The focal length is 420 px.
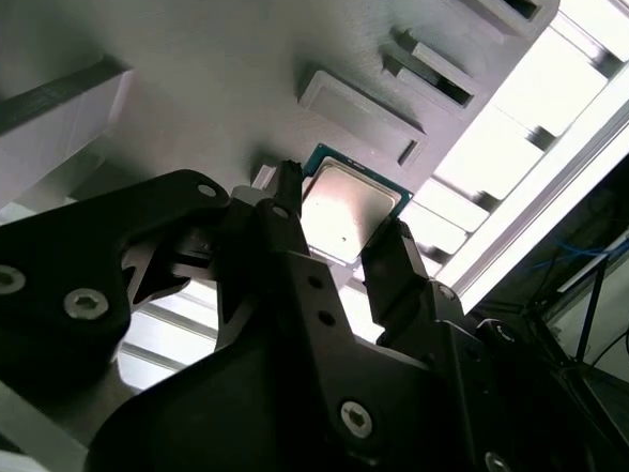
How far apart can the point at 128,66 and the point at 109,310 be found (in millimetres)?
148

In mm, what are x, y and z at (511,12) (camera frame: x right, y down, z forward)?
(70, -79, 150)

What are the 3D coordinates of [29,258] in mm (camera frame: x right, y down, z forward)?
(-47, 4, 68)

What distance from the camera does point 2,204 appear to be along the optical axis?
0.402 feet

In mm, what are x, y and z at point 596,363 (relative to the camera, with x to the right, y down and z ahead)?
(891, 403, 1332)

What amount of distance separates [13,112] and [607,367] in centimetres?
165.8

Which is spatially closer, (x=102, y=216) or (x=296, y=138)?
(x=102, y=216)

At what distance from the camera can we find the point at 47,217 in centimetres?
7.7

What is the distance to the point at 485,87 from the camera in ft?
0.613

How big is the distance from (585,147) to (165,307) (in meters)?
0.248

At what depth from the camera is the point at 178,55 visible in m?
0.178

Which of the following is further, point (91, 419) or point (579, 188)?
point (579, 188)

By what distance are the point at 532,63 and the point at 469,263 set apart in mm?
109

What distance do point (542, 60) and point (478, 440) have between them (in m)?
0.180

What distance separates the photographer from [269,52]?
178 mm

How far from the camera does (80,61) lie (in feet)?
0.583

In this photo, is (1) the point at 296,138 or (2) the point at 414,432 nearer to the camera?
(2) the point at 414,432

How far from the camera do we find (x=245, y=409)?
0.210 feet

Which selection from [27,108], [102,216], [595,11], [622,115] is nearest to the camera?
[102,216]

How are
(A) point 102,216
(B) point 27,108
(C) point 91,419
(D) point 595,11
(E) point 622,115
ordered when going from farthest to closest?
(E) point 622,115
(D) point 595,11
(B) point 27,108
(A) point 102,216
(C) point 91,419

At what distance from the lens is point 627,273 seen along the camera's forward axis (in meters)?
1.135

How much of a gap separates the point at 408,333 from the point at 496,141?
0.445ft

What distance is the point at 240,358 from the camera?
0.237 ft
